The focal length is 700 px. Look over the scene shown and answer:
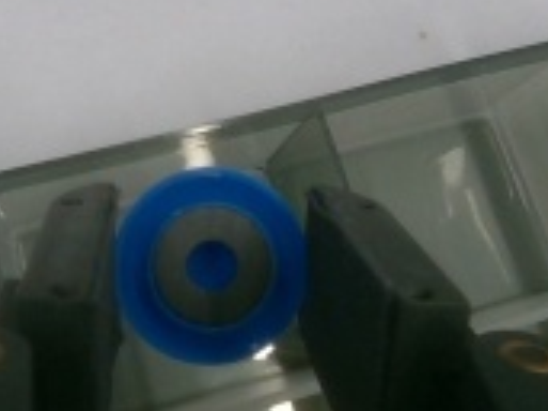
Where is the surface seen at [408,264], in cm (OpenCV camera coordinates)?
(1.4, 0.6, 7.8)

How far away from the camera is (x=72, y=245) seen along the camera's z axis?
0.08m

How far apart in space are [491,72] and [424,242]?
4.5 cm

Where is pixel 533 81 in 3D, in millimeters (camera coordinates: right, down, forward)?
(58, -28, 172)

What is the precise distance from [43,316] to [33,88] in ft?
0.36

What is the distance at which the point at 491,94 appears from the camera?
17.2cm

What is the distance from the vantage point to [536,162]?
188 millimetres

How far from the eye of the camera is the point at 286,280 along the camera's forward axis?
87 millimetres

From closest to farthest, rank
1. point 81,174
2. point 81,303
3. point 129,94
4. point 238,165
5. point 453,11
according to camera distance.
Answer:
point 81,303 → point 81,174 → point 238,165 → point 129,94 → point 453,11

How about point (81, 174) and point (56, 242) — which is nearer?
point (56, 242)

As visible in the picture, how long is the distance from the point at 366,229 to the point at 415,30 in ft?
0.41

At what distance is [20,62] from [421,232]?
107 mm

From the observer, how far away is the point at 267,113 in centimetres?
13.7

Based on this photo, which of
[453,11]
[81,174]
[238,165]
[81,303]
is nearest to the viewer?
[81,303]

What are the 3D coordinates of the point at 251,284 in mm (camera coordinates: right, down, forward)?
(-3, 10, 86)

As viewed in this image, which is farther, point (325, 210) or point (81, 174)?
point (81, 174)

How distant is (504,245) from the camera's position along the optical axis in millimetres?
185

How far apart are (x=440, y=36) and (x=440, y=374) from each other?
0.14 m

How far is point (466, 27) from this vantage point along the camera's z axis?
0.657ft

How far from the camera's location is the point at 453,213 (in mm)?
183

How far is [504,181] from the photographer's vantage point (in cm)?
18.9

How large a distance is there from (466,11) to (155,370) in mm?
128
